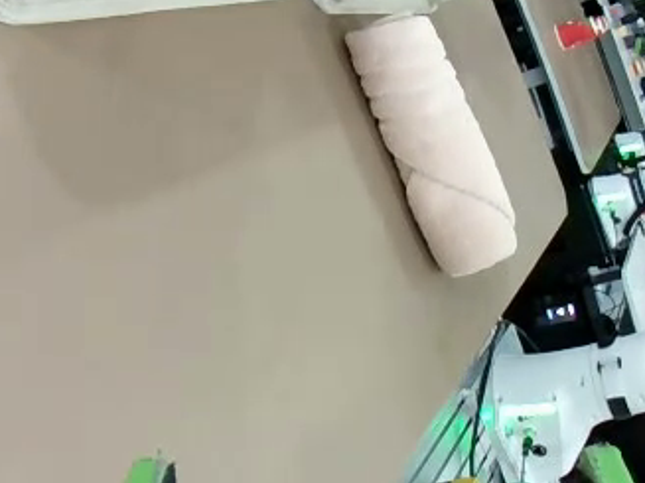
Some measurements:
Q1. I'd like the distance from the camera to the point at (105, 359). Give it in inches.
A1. The point at (105, 359) sits about 11.6 in away.

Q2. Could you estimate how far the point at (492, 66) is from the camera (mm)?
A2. The depth is 917 mm.

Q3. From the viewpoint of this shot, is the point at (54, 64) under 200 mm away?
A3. No

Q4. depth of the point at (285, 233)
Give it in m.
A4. 0.428 m from the camera.

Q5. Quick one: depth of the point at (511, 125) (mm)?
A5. Maybe 908 mm.

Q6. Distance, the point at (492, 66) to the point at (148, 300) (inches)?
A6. Just about 28.2 in.

